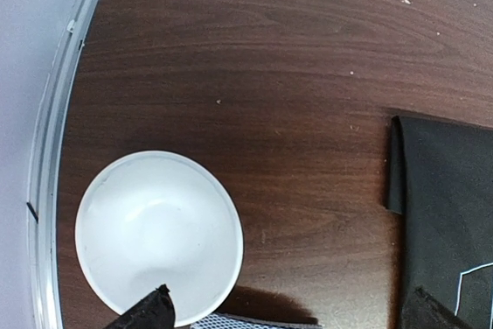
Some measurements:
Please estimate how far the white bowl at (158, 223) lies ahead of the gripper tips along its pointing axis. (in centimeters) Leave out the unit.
10.7
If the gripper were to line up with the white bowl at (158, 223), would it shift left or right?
left
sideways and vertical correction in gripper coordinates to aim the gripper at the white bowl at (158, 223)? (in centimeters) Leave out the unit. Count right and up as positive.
-10.3, -4.7
